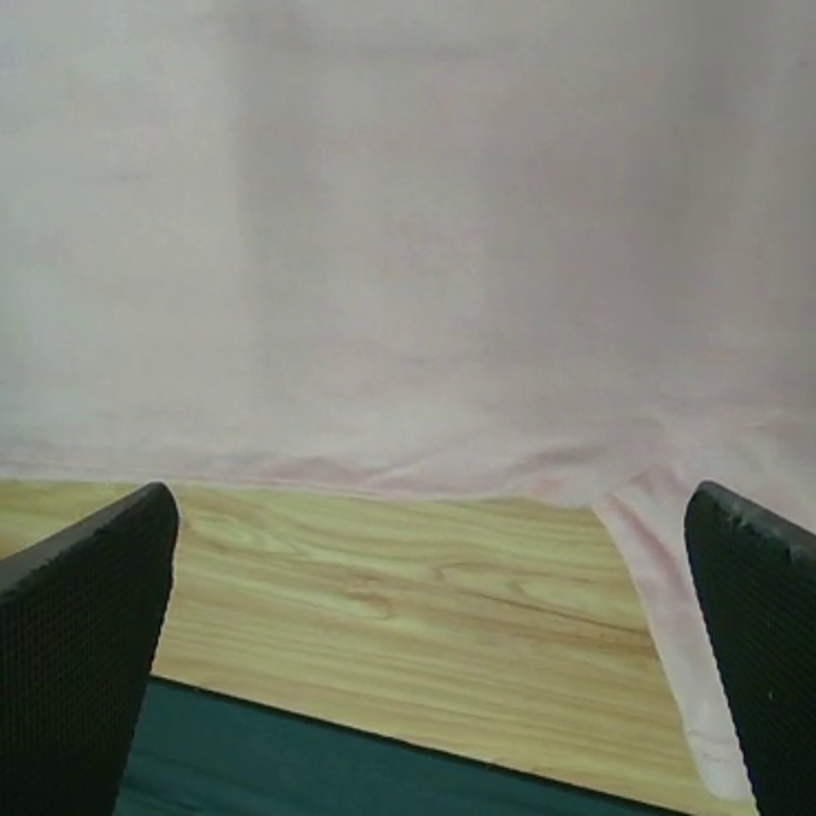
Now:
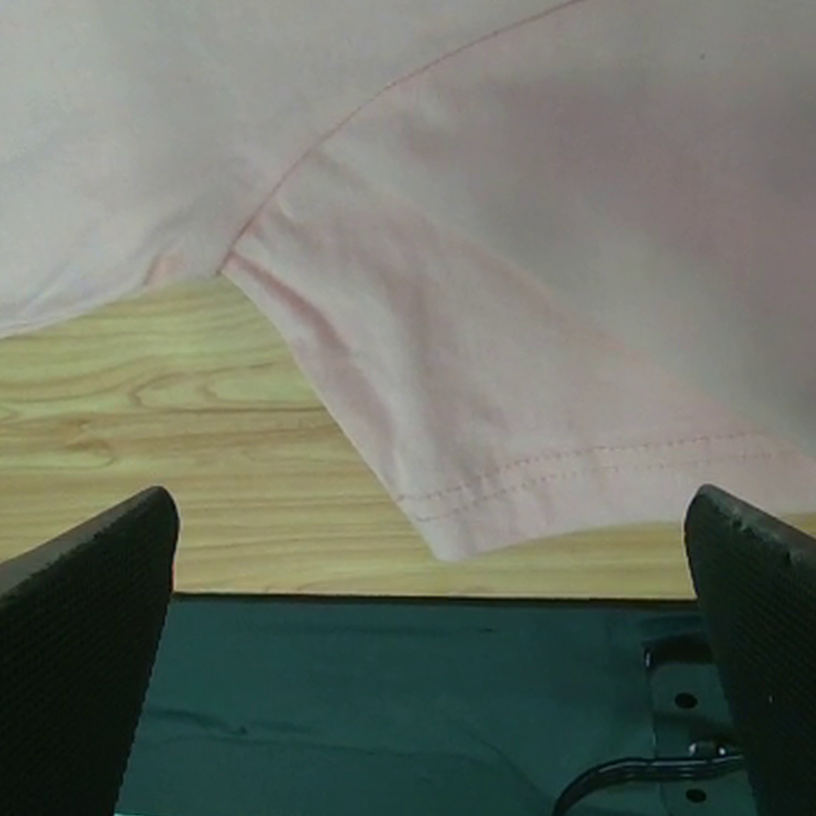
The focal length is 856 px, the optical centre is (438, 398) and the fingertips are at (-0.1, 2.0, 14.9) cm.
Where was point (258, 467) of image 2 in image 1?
[540, 660]
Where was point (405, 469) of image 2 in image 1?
[709, 711]
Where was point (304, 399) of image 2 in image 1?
[615, 618]
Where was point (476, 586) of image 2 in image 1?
[719, 812]
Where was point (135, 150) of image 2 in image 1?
[547, 386]
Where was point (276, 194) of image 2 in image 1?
[676, 459]
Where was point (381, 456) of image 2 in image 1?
[690, 693]
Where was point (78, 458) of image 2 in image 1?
[352, 605]
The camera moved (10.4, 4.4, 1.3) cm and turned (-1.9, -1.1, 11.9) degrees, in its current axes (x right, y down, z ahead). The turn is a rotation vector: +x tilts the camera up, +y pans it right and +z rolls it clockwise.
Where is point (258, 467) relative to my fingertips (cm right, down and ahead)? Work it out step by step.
In image 1: (540, 660)
Lens distortion: small
Corrected for the turn = (540, 660) rotated by (1.9, 1.1, -11.9) degrees = (604, 602)
Shift in x = 604 - 258 = 346 px
Pixels from centre = 604 - 438 = 166 px
Depth = (focal length · move right - pixels from centre · move ahead) / shift = (856 · 10.4 - 166 · 1.3) / 346 = (8902.4 - 215.8) / 346 = 8686.6 / 346 = 25.1 cm
Right of the camera = (x - centre x) · depth / focal length = (258 - 438) · 25.1 / 856 = -5.3 cm
Down from the camera = (y - centre y) · depth / focal length = (467 - 398) · 25.1 / 856 = 2.0 cm
Offset = (right, down, depth) - fingertips = (-5.3, 2.0, 25.1) - (-0.1, 2.0, 14.9) = (-5.2, 0.0, 10.2) cm
Is that point where the fingertips would close? no
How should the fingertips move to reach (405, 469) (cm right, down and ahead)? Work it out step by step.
In image 1: (709, 711)
Lens distortion: small
Corrected for the turn = (709, 711) rotated by (1.9, 1.1, -11.9) degrees = (780, 618)
Shift in x = 780 - 405 = 375 px
Pixels from centre = 780 - 438 = 342 px
Depth = (focal length · move right - pixels from centre · move ahead) / shift = (856 · 10.4 - 342 · 1.3) / 375 = (8902.4 - 444.6) / 375 = 8457.8 / 375 = 22.6 cm
Right of the camera = (x - centre x) · depth / focal length = (405 - 438) · 22.6 / 856 = -0.9 cm
Down from the camera = (y - centre y) · depth / focal length = (469 - 398) · 22.6 / 856 = 1.9 cm
Offset = (right, down, depth) - fingertips = (-0.9, 1.9, 22.6) - (-0.1, 2.0, 14.9) = (-0.8, -0.1, 7.7) cm
Is that point where the fingertips would close? no
